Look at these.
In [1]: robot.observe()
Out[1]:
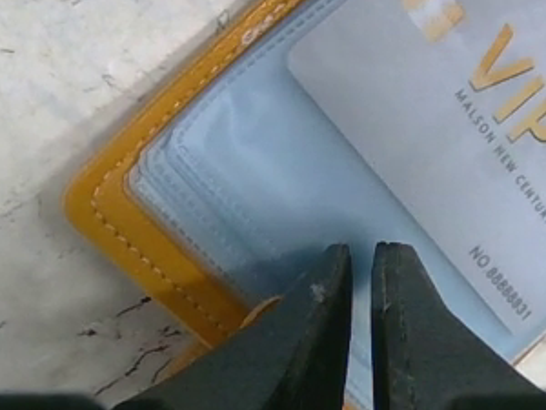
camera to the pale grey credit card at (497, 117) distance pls The depth is 146 millimetres.
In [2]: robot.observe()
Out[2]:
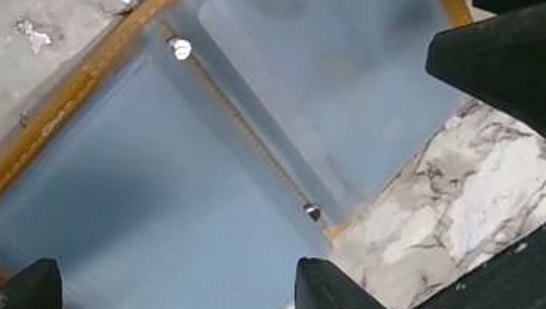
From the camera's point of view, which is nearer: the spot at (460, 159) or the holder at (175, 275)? The holder at (175, 275) is in front.
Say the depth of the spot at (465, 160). Estimated at 258 millimetres.
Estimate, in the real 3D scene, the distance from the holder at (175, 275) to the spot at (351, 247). Estimated: 77 millimetres.
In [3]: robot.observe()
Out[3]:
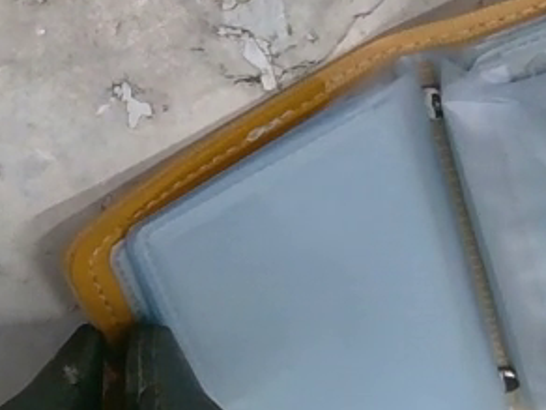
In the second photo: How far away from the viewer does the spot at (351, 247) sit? About 240 millimetres.
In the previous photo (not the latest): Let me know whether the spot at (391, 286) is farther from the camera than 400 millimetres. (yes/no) no
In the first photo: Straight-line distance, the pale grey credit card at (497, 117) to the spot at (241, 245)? ~54 millimetres
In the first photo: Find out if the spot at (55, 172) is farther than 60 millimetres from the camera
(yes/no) yes
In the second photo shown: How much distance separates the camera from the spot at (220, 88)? Somewhere near 177 millimetres.
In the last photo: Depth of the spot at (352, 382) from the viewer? 170 millimetres.
